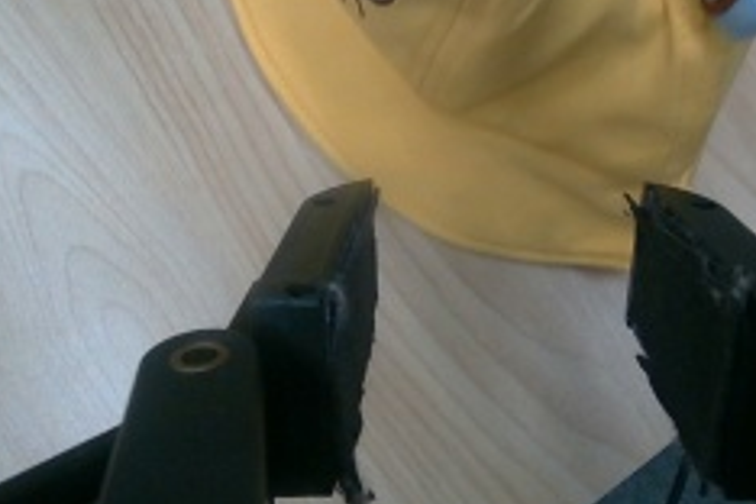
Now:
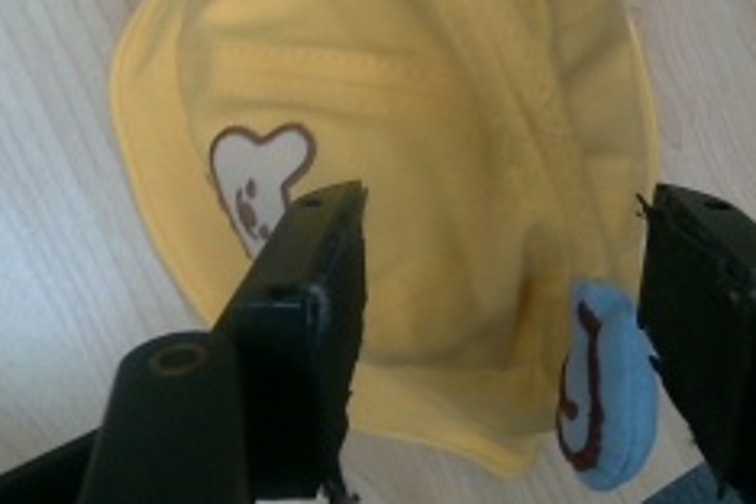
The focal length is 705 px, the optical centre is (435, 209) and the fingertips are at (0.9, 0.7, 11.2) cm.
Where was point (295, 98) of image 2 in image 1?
out of view
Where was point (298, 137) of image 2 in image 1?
out of view
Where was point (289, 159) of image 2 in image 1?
out of view
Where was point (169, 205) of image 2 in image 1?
[275, 25]
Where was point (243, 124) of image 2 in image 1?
out of view
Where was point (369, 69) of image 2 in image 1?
out of view
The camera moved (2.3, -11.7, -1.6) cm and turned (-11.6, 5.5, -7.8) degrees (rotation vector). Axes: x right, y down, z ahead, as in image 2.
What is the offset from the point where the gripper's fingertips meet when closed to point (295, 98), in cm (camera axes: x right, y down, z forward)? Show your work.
In image 1: out of view, so can't triangulate
Depth by eye ≈ 17.3 cm
Right of the camera = (x - centre x) · depth / focal length = (295 - 435) · 17.3 / 705 = -3.4 cm
Down from the camera = (y - centre y) · depth / focal length = (98 - 209) · 17.3 / 705 = -2.7 cm
From the fingertips = (right, down, depth) - fingertips = (-3.4, -2.7, 17.3) - (0.9, 0.7, 11.2) = (-4.3, -3.4, 6.1) cm
Is that point where the fingertips would close? no
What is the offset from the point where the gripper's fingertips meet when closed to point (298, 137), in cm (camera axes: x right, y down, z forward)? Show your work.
In image 1: out of view, so can't triangulate
Depth by eye ≈ 17.4 cm
Right of the camera = (x - centre x) · depth / focal length = (298 - 435) · 17.4 / 705 = -3.4 cm
Down from the camera = (y - centre y) · depth / focal length = (137 - 209) · 17.4 / 705 = -1.8 cm
From the fingertips = (right, down, depth) - fingertips = (-3.4, -1.8, 17.4) - (0.9, 0.7, 11.2) = (-4.3, -2.5, 6.2) cm
Is that point where the fingertips would close? no
